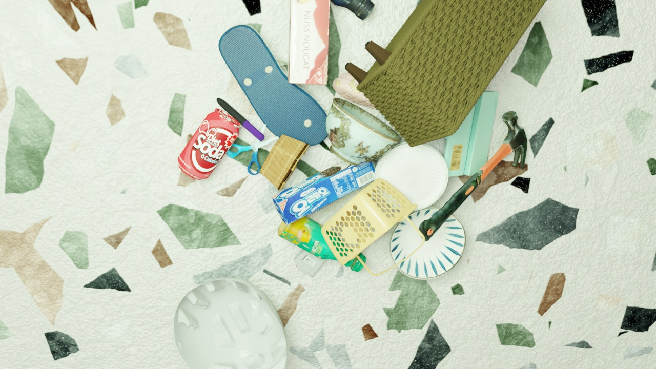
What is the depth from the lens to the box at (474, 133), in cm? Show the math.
Edge pixels: (483, 92), (469, 175)
Physical size parallel to the image plane ~ 18.3 cm
Size in the image = sqrt((483 - 469)**2 + (175 - 92)**2) = 84 px
Focal length ~ 470 px
Distance = focal length * physical size / size in the image = 470 * 18.3 / 84 = 102.4 cm
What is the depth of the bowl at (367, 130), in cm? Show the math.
Edge pixels: (332, 100), (400, 141)
Physical size parallel to the image plane ~ 16.1 cm
Size in the image = sqrt((400 - 332)**2 + (141 - 100)**2) = 79 px
Distance = focal length * physical size / size in the image = 470 * 16.1 / 79 = 95.8 cm
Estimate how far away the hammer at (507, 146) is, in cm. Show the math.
Edge pixels: (517, 120), (425, 240)
Physical size parallel to the image plane ~ 32.9 cm
Size in the image = sqrt((517 - 425)**2 + (240 - 120)**2) = 151 px
Distance = focal length * physical size / size in the image = 470 * 32.9 / 151 = 102.4 cm
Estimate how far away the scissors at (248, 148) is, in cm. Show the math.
Edge pixels: (277, 137), (248, 172)
Physical size parallel to the image plane ~ 9.8 cm
Size in the image = sqrt((277 - 248)**2 + (172 - 137)**2) = 45 px
Distance = focal length * physical size / size in the image = 470 * 9.8 / 45 = 102.4 cm
